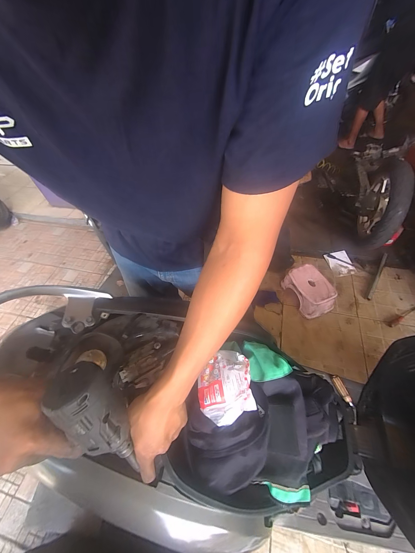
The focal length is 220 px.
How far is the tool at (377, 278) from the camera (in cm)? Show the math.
Edges: (386, 252), (367, 300)
Actual span across the view ≈ 31.1 cm
Span in pixels = √((386 − 367)² + (300 − 252)²) = 52 px
Distance = focal length × actual span ÷ span in pixels = 220 × 31.1 ÷ 52 = 131.6 cm
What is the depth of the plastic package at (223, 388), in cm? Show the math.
Edges: (227, 349), (227, 426)
Actual span across the view ≈ 14.2 cm
Span in pixels = 426 − 349 = 77 px
Distance = focal length × actual span ÷ span in pixels = 220 × 14.2 ÷ 77 = 40.6 cm
